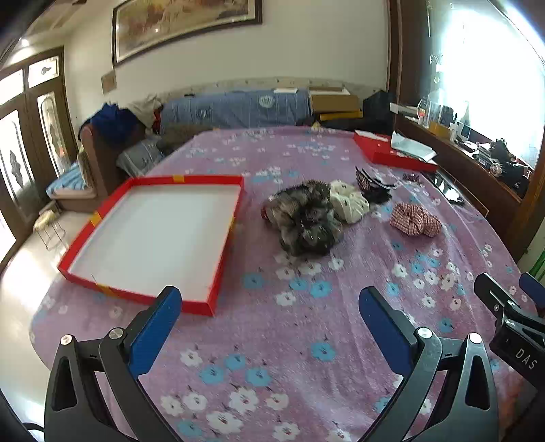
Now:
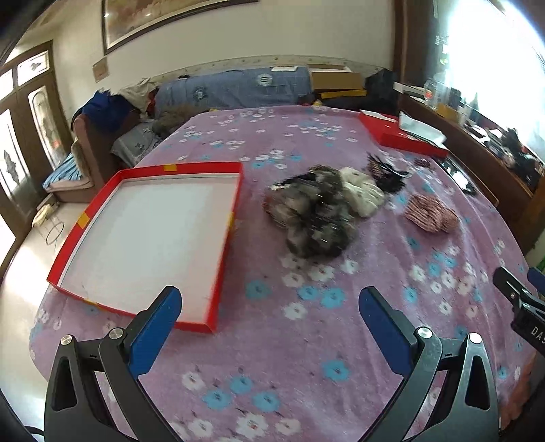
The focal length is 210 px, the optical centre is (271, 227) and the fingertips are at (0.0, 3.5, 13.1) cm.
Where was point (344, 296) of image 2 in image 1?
[330, 288]
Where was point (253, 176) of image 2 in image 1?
[253, 189]
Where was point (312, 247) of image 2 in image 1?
[302, 245]
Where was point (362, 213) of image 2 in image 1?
[348, 219]
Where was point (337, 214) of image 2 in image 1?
[323, 217]
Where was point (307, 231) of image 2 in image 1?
[298, 231]
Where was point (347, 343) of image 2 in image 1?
[333, 328]
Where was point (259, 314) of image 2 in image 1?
[254, 301]
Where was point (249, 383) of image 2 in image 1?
[243, 360]
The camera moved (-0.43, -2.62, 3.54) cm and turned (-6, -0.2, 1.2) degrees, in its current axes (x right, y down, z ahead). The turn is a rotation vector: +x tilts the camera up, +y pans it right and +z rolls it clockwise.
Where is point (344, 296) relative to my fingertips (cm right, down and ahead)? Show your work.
Match in image 1: (330, 288)
Lens distortion: too large to triangulate
Depth by eye ≈ 19.5 cm
Right of the camera ≈ 7.4 cm
Down from the camera ≈ 7.1 cm
Offset = (right, down, depth) - fingertips = (7.4, 7.1, 19.5) - (0.0, 3.5, 13.1) = (7.4, 3.6, 6.4) cm
Between the fingers? no
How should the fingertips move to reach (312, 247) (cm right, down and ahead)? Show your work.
Match in image 1: (302, 245)
Lens distortion: small
With the camera's turn undone = (302, 245) rotated by (6, 0.2, -1.2) degrees = (303, 222)
Parallax in y = 222 - 247 = -25 px
Pixels from centre = 222 - 227 = -5 px
Depth = (focal length · move down - pixels from centre · move ahead) / parallax = (210 · (-2.62) - (-5) · 3.54) / (-25) = (-550.2 - (-17.7)) / (-25) = -532.5 / (-25) = 21.3 cm
Right of the camera = (x - centre x) · depth / focal length = (312 - 271) · 21.3 / 210 = 4.2 cm
Down from the camera = (y - centre y) · depth / focal length = (247 - 227) · 21.3 / 210 = 2.0 cm
Offset = (right, down, depth) - fingertips = (4.2, 2.0, 21.3) - (0.0, 3.5, 13.1) = (4.2, -1.5, 8.2) cm
Between the fingers? no
